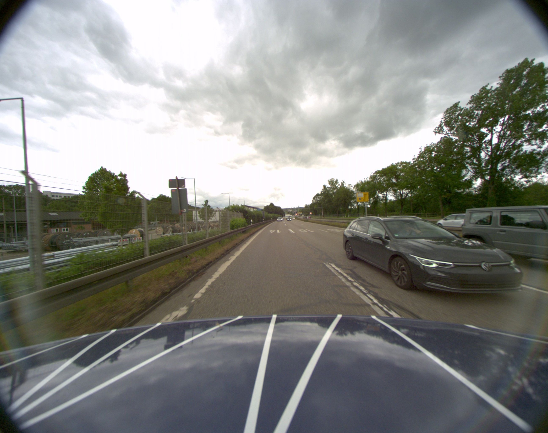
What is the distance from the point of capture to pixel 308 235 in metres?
15.7

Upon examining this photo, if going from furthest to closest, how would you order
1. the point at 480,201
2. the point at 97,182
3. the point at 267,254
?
the point at 97,182 → the point at 480,201 → the point at 267,254

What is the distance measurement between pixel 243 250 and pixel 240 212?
13544 mm

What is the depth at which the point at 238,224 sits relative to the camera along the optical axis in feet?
51.5

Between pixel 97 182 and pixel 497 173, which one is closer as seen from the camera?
pixel 497 173

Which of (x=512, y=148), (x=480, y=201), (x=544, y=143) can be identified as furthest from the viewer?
(x=480, y=201)

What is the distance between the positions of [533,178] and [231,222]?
35.3 meters

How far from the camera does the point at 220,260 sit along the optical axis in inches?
285

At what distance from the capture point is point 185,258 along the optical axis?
569 cm

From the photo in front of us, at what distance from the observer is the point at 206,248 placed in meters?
7.31

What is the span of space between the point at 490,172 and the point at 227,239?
38.1 m

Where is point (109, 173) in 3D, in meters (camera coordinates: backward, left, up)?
(-48.95, 42.10, 11.49)

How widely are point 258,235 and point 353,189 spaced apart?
7035 centimetres

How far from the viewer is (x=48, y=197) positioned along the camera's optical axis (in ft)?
10.6

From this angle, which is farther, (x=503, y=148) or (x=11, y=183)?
(x=503, y=148)

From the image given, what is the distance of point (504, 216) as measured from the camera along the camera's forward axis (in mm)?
6550

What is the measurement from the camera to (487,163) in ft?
82.0

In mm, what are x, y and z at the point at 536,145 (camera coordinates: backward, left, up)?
(-23598, -32113, 8964)

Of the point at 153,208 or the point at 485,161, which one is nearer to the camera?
the point at 153,208

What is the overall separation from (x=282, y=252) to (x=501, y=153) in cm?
4006

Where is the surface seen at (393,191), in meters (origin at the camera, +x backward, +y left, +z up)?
(-54.91, -33.90, 7.82)

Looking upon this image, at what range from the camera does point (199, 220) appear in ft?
31.7

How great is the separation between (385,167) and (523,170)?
3275cm
